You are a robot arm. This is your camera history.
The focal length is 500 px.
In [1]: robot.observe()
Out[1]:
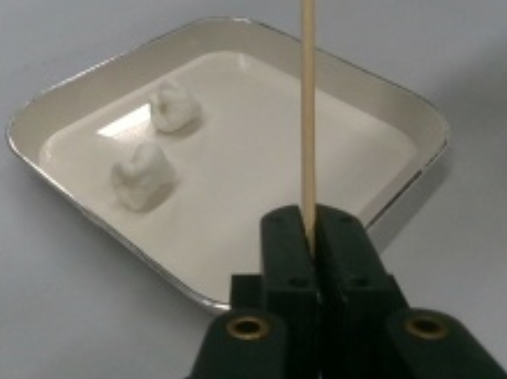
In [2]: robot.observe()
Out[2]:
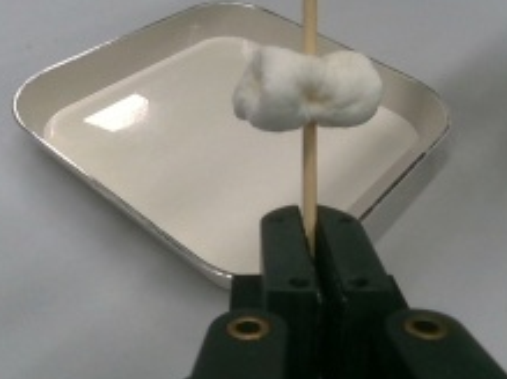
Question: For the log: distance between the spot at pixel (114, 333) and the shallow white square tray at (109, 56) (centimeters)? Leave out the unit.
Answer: 14.2

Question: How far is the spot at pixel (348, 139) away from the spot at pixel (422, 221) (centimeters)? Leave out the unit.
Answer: 5.3

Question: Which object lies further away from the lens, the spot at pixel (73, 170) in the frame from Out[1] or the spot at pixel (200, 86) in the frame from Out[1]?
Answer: spot at pixel (200, 86) in the frame from Out[1]

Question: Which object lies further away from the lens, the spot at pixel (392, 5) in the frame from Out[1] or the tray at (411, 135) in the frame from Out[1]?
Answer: spot at pixel (392, 5) in the frame from Out[1]

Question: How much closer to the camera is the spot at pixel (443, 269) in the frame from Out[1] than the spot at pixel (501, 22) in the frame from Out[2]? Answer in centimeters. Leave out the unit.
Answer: 15.6

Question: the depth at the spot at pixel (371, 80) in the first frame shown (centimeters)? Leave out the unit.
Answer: 25.0

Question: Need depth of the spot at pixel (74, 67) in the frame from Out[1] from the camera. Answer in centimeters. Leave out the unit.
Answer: 27.4

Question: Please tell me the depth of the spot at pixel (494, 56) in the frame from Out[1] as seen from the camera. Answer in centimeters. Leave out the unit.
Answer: 31.0

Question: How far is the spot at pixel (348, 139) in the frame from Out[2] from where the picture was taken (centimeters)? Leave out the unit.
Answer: 23.6

